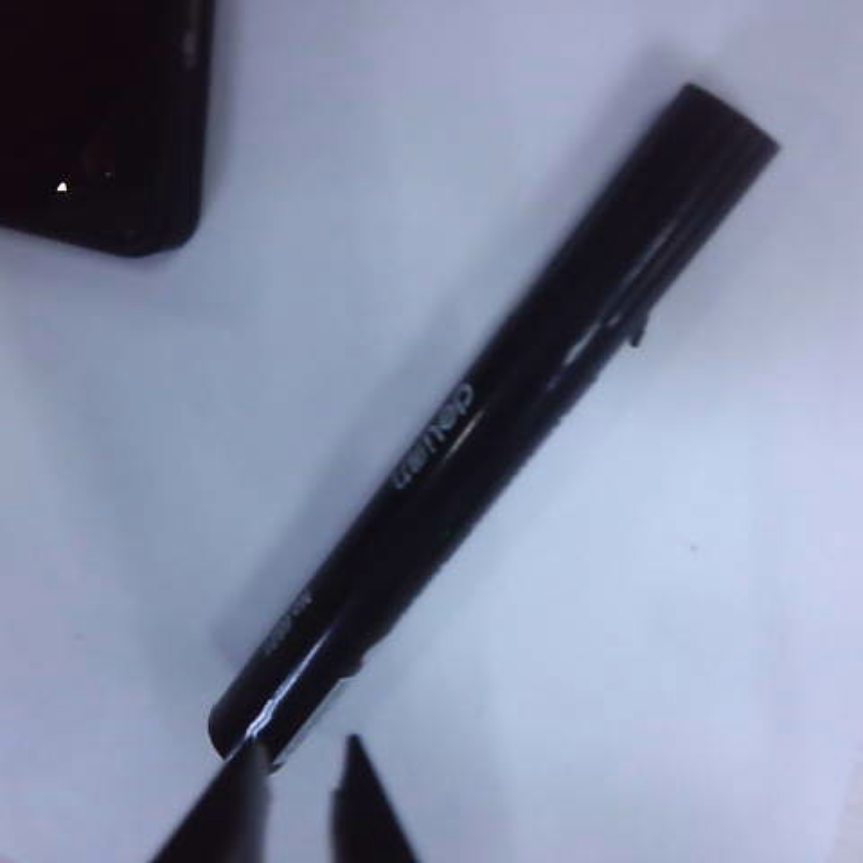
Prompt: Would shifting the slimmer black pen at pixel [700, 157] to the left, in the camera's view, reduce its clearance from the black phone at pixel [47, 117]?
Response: Yes

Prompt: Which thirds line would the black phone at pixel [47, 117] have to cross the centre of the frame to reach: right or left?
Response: Right

